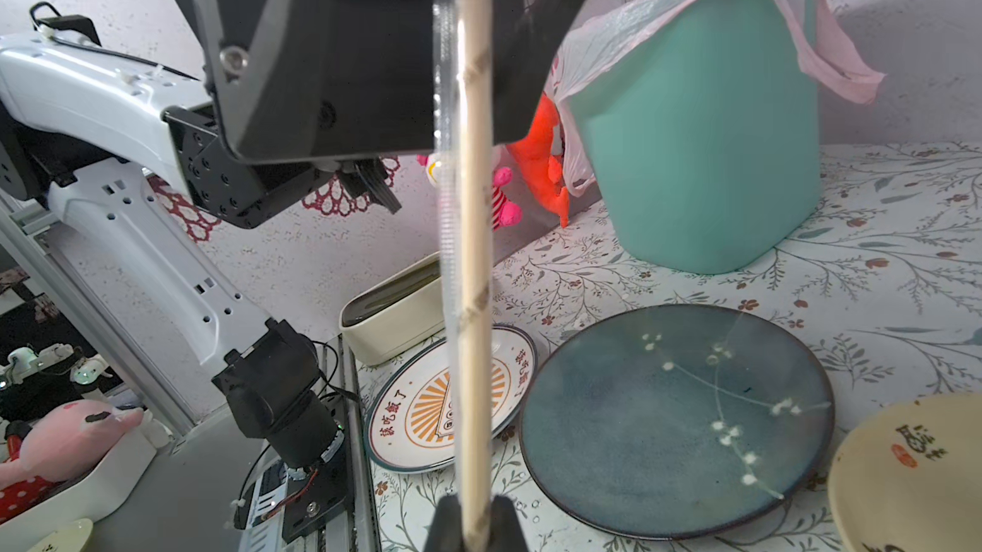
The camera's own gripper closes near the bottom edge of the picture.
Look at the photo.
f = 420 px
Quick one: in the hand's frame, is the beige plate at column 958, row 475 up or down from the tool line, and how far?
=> 95 mm down.
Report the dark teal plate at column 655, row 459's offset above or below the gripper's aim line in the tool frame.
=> 147 mm down.
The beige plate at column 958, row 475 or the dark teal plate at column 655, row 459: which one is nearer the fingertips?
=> The dark teal plate.
